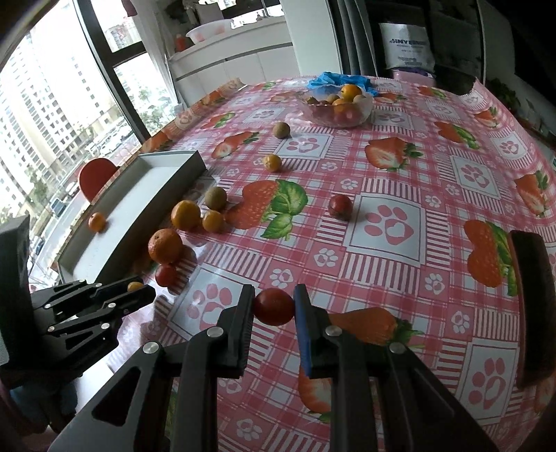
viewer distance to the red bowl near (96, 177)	1014 millimeters
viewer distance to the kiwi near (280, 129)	301 millimeters
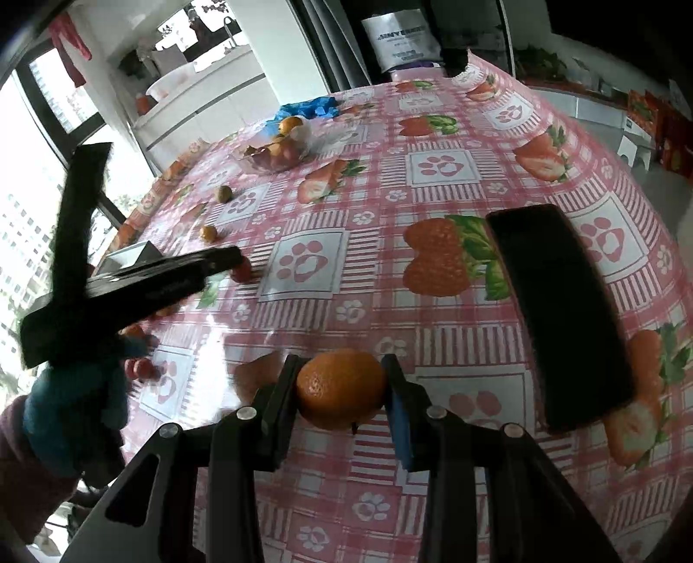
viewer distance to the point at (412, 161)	263 millimeters
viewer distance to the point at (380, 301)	181 millimeters
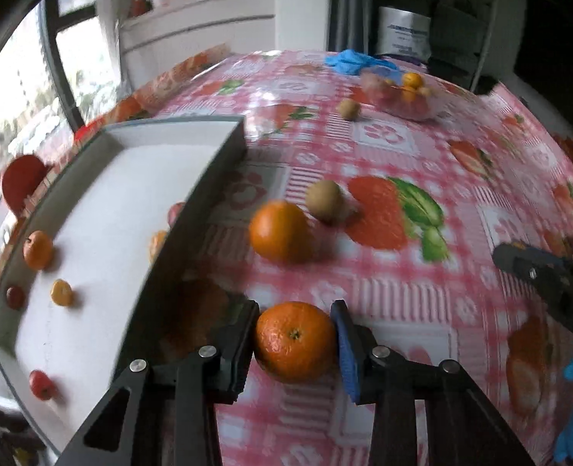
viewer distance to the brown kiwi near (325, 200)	149 millimeters
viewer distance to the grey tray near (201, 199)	152 millimeters
